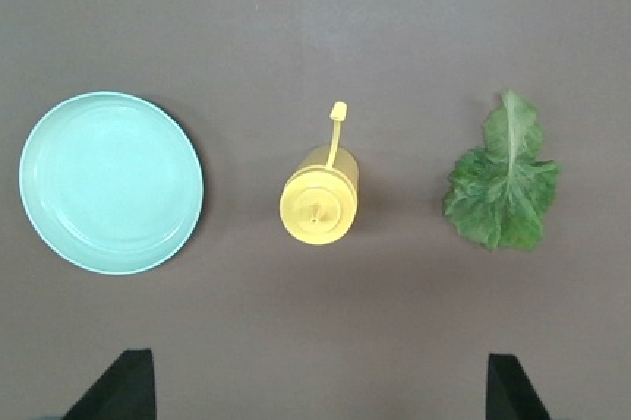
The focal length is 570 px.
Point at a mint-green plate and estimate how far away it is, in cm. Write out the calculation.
Position in the image: (111, 177)
Opposite edges: (19, 183), (202, 183)
Apparent span = 202 - 19 = 183 px
Actual span ~ 19.6 cm
Distance from the camera = focal length * actual span / apparent span = 570 * 19.6 / 183 = 61.0 cm
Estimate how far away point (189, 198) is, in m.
0.612
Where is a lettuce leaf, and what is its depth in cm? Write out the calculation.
Position in the image: (498, 199)
Opposite edges: (478, 242), (537, 124)
Apparent span = sqrt((537 - 478)**2 + (242 - 124)**2) = 132 px
Actual span ~ 14.1 cm
Distance from the camera = focal length * actual span / apparent span = 570 * 14.1 / 132 = 60.9 cm
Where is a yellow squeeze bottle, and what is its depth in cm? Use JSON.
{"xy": [319, 195], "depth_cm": 44.8}
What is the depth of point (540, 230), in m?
0.607
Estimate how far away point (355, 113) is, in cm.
60.8
